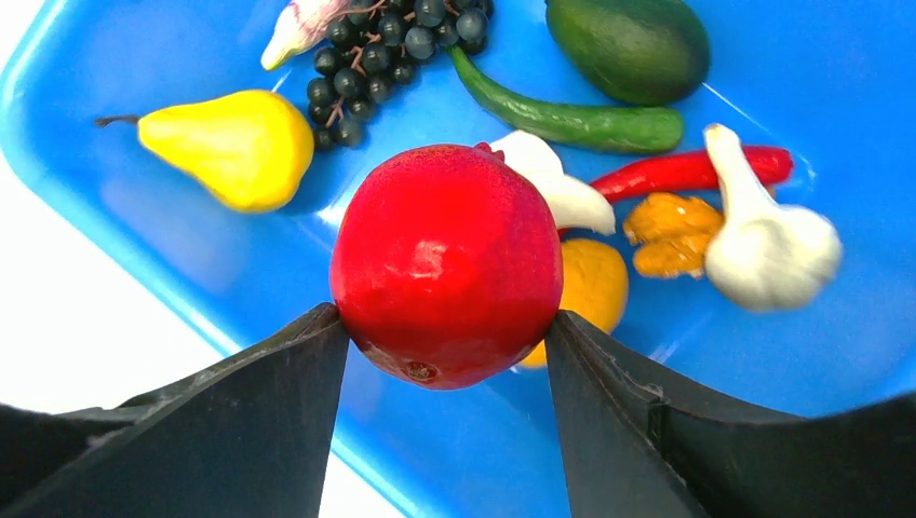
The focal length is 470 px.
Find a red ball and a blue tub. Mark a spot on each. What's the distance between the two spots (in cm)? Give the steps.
Red ball: at (445, 264), depth ≈ 11.5 cm
Blue tub: at (778, 357), depth ≈ 23.2 cm
Gap across the image ≈ 17.2 cm
Depth gap = 23.2 - 11.5 = 11.7 cm
Total distance = √(gap across the image² + depth gap²) = √(17.2² + 11.7²) = 20.8 cm
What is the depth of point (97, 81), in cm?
23.0
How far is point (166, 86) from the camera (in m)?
0.260
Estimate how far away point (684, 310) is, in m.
0.293
